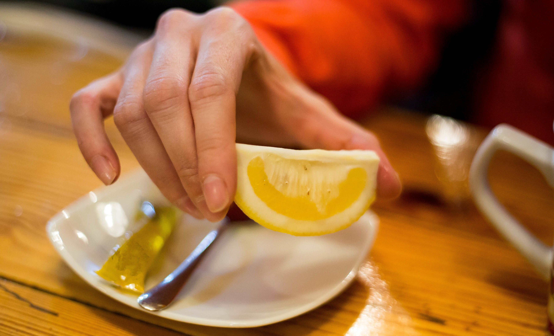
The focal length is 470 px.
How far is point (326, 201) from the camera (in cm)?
19.0
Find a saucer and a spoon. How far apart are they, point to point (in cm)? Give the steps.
Saucer: at (226, 269), depth ≈ 21.7 cm
Spoon: at (179, 274), depth ≈ 20.5 cm
Offset across the image ≈ 1.9 cm
Depth offset = 21.7 - 20.5 = 1.2 cm
Total distance = √(offset across the image² + depth offset²) = √(1.9² + 1.2²) = 2.2 cm
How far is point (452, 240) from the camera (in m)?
0.255
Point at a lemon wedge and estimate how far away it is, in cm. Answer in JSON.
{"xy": [305, 187], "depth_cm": 19.0}
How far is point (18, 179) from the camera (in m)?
0.279
